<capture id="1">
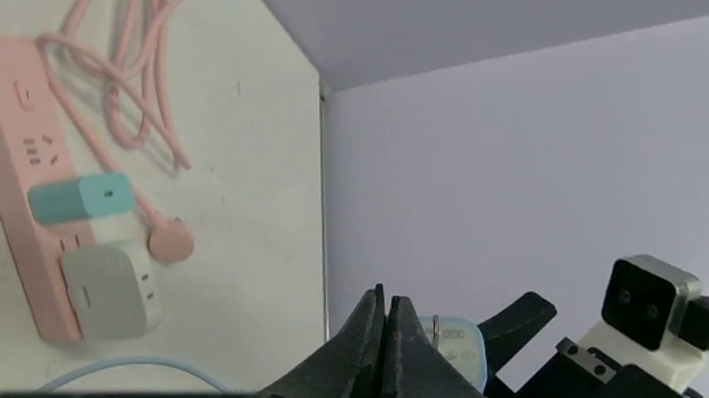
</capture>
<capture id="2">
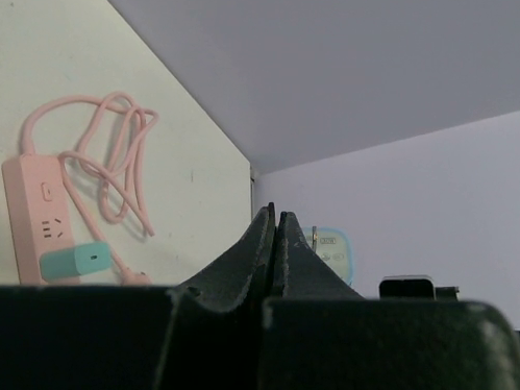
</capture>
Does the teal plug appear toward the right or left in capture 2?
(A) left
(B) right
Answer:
(A)
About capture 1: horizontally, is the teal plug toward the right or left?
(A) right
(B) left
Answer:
(B)
